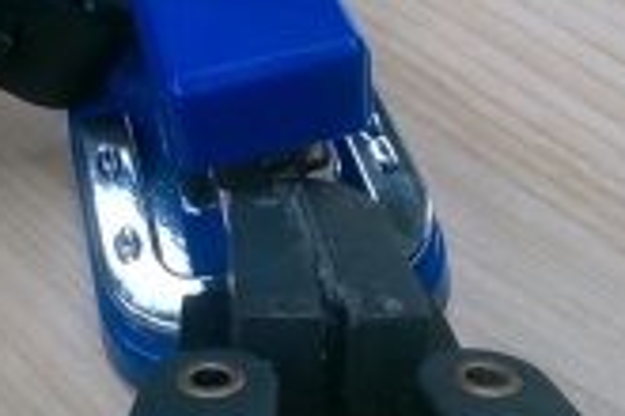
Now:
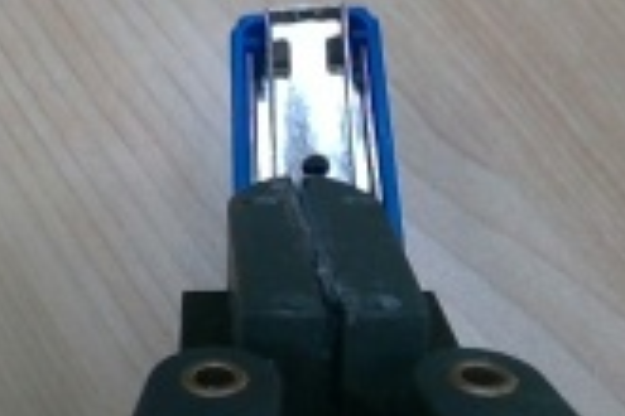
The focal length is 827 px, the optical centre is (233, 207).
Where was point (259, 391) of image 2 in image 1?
on the gripper
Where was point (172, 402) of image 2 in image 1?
on the gripper
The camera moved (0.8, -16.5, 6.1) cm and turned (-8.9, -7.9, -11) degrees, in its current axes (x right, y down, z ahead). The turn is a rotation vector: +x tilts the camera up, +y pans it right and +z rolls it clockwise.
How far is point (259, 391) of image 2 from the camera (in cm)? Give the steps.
Same point in image 1: it moves with the camera, so can't triangulate
Depth ≈ 6.7 cm
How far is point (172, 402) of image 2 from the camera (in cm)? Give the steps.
Same point in image 1: it moves with the camera, so can't triangulate
Depth ≈ 6.5 cm
